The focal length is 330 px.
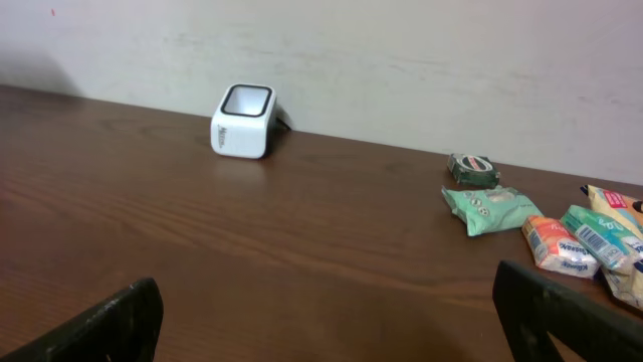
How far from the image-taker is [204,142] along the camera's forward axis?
1.852ft

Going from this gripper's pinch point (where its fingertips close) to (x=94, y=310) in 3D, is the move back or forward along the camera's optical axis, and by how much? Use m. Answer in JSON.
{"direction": "back", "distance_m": 0.024}

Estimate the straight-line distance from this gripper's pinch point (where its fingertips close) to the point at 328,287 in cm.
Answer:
22.9

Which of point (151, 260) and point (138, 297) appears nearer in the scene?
point (138, 297)

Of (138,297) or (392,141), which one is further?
(392,141)

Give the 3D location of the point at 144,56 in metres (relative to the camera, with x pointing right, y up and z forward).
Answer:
(-0.342, 0.241, 0.635)

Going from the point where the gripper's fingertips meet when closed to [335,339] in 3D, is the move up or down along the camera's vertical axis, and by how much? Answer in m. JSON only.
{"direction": "down", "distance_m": 0.097}

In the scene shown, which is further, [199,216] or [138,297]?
[199,216]

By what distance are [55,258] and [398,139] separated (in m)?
0.521

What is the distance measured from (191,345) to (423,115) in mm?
492

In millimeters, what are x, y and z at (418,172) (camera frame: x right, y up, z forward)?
(162, 11, 529)

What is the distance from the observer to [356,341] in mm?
267

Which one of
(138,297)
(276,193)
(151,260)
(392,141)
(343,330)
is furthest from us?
(392,141)

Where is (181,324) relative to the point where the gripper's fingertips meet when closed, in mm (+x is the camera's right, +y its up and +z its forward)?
(-113, -85, 173)

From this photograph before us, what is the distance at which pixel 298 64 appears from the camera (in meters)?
0.578

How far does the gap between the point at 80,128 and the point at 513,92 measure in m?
0.747

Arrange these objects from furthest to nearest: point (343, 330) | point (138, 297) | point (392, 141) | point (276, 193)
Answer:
point (392, 141), point (276, 193), point (343, 330), point (138, 297)

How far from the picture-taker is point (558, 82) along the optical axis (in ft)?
1.665

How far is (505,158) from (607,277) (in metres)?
0.290

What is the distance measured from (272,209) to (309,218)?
0.050 m

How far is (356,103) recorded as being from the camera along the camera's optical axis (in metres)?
0.590

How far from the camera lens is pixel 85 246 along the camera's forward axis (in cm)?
33.3

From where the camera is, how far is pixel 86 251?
32.8cm

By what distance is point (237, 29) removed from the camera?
57.2 cm

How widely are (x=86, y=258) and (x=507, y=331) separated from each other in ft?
1.205

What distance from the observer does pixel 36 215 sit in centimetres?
36.8

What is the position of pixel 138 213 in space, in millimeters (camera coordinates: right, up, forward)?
(-215, -41, 386)
